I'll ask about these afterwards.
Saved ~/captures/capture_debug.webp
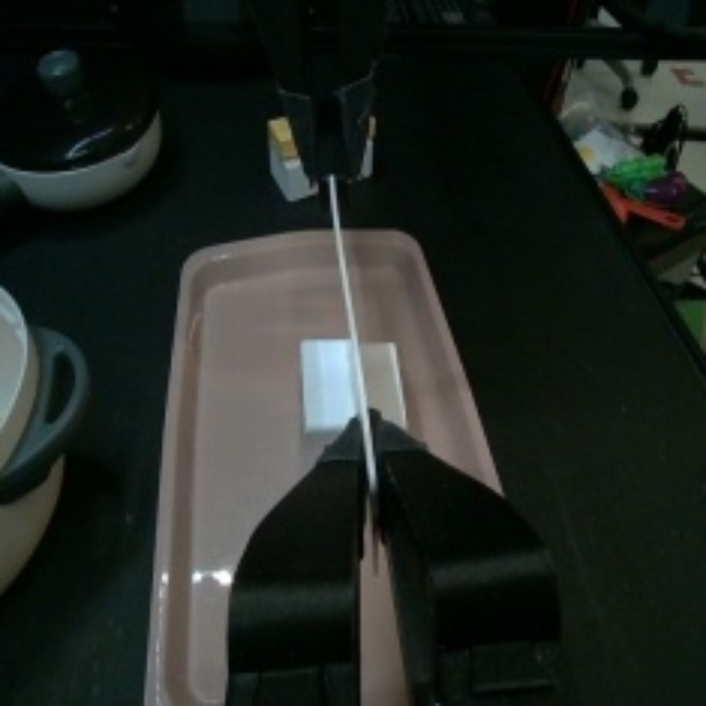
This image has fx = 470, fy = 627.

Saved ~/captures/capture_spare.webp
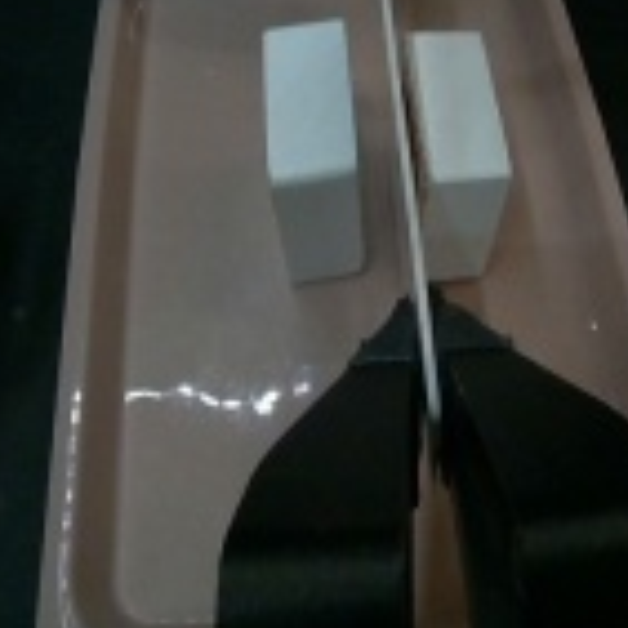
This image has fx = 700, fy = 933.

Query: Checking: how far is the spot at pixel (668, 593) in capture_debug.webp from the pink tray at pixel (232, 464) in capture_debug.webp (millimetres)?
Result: A string stretched from the spot at pixel (668, 593) in capture_debug.webp to the pink tray at pixel (232, 464) in capture_debug.webp would measure 201 mm.
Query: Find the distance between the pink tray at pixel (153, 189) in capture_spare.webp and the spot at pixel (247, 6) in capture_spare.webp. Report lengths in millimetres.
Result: The actual distance between the pink tray at pixel (153, 189) in capture_spare.webp and the spot at pixel (247, 6) in capture_spare.webp is close to 62 mm.
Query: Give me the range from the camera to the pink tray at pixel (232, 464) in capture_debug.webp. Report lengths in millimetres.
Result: Seen from the camera, the pink tray at pixel (232, 464) in capture_debug.webp lies at a depth of 226 mm.
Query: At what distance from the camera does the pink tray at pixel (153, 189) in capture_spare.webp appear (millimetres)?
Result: Relative to the camera, the pink tray at pixel (153, 189) in capture_spare.webp sits at a depth of 211 mm.
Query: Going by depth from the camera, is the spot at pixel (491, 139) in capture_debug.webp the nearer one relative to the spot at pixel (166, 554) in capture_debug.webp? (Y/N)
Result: N
